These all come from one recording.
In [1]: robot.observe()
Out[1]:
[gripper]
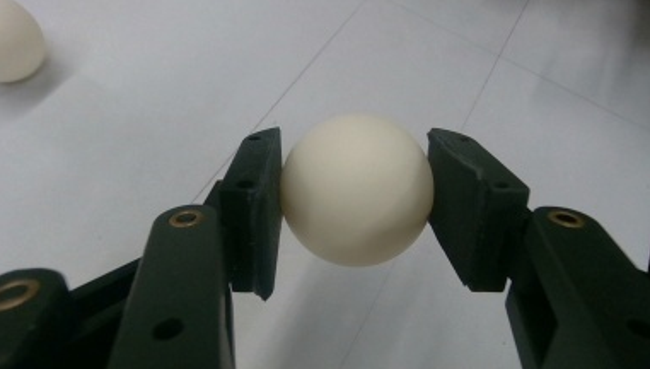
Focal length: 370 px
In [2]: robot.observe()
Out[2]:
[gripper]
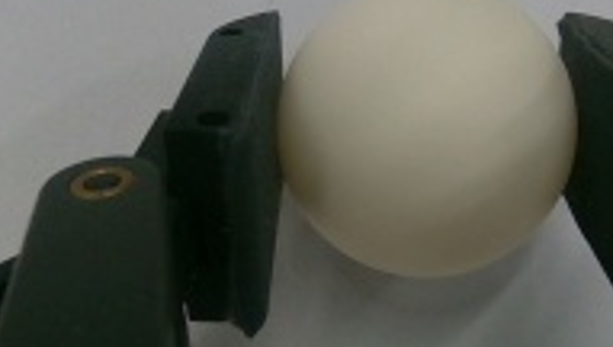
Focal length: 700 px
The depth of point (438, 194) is 7.6 centimetres.
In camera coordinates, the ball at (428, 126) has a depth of 7.5 centimetres.
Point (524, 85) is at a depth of 7.9 centimetres.
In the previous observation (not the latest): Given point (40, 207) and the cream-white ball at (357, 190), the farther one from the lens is point (40, 207).
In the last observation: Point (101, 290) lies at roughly 6.4 centimetres from the camera.
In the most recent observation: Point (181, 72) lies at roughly 11.9 centimetres from the camera.
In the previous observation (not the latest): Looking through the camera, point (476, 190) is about 8.4 centimetres away.
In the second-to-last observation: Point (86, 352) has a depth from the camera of 6.4 centimetres.
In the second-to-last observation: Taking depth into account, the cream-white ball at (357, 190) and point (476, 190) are 2.8 centimetres apart.
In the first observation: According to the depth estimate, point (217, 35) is 21.6 centimetres from the camera.
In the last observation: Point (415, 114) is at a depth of 7.5 centimetres.
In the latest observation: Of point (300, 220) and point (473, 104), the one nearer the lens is point (473, 104).
